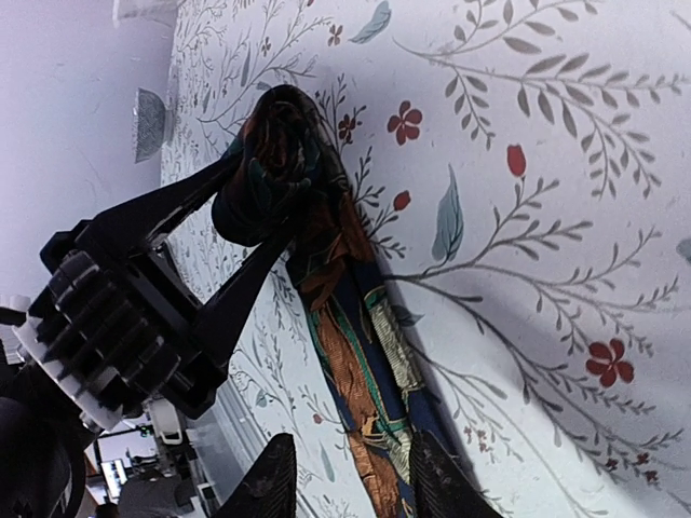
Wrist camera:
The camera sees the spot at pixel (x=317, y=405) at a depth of 8 inches.
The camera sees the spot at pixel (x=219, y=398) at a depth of 16 inches.
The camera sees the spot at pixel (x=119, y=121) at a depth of 22 inches.
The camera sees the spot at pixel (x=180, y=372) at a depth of 6 inches.
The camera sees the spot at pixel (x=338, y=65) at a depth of 6 inches.
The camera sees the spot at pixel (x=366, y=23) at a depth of 5 inches.
